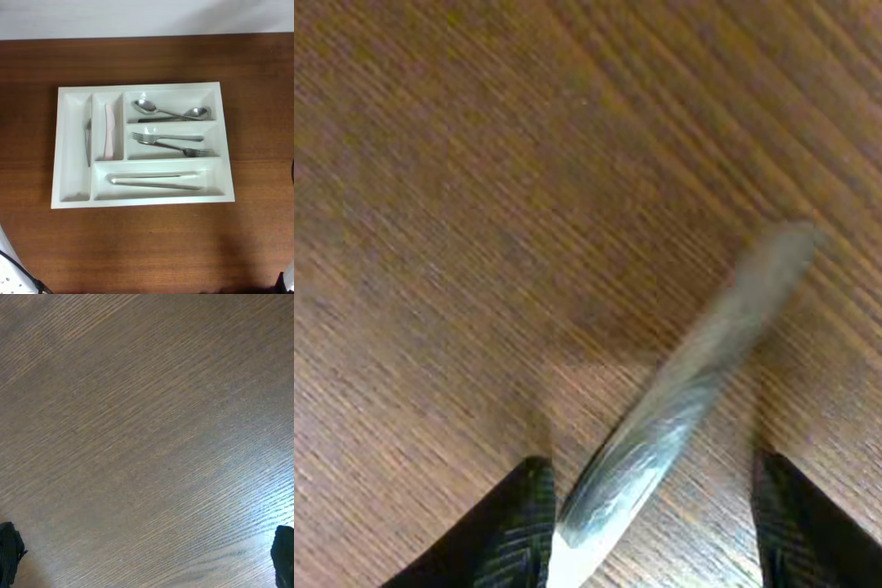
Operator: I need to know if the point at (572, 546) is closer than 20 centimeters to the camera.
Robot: yep
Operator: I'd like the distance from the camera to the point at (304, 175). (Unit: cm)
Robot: approximately 8.4 centimeters
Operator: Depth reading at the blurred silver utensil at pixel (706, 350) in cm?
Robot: approximately 7.8 centimeters
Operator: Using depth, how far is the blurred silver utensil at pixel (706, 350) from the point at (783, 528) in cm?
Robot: approximately 2.7 centimeters
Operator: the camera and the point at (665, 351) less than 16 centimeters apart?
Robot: yep
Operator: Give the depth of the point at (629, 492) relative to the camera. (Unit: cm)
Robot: approximately 8.3 centimeters
